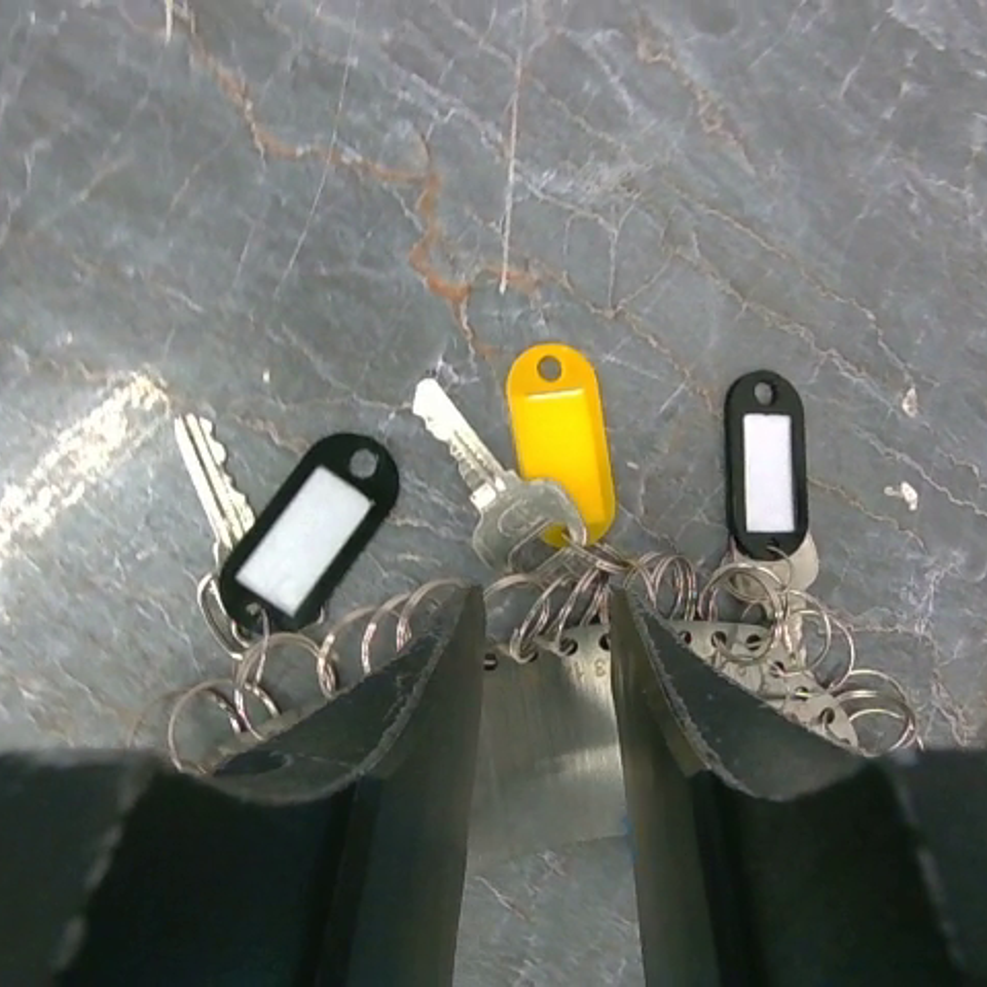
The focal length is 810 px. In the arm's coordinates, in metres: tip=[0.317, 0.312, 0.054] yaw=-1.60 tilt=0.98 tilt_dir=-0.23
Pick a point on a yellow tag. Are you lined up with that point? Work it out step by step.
Yellow tag: at (554, 401)
Where the gripper would land if lowered straight down: (501, 598)
Offset right in the picture ≈ 0.012 m
Offset up in the picture ≈ 0.045 m
Picture right, in the arm's axes = (cos(yaw), sin(yaw)) = (cos(-1.60), sin(-1.60)) = (-0.029, -1.000)
Picture up, in the arm's axes = (-sin(yaw), cos(yaw)) = (1.000, -0.029)
Move = offset right × picture right + offset up × picture up = 0.012 × (-0.029, -1.000) + 0.045 × (1.000, -0.029) = (0.045, -0.013) m
Target = tip + move = (0.317, 0.312) + (0.045, -0.013) = (0.362, 0.299) m
Distance to move = √(0.045² + (-0.013)²) = 0.047 m
Lined up (within 0.02 m)? 0.047 ≥ 0.02, so no
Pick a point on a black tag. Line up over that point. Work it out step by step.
Black tag: at (321, 519)
Where the gripper would land if lowered straight down: (501, 598)
Offset right in the picture ≈ -0.041 m
Offset up in the picture ≈ 0.018 m
Picture right, in the arm's axes = (cos(yaw), sin(yaw)) = (cos(-1.60), sin(-1.60)) = (-0.029, -1.000)
Picture up, in the arm's axes = (-sin(yaw), cos(yaw)) = (1.000, -0.029)
Move = offset right × picture right + offset up × picture up = -0.041 × (-0.029, -1.000) + 0.018 × (1.000, -0.029) = (0.019, 0.040) m
Target = tip + move = (0.317, 0.312) + (0.019, 0.040) = (0.336, 0.352) m
Distance to move = √(0.019² + 0.040²) = 0.044 m
Already lined up (within 0.02 m)? 0.044 ≥ 0.02, so no
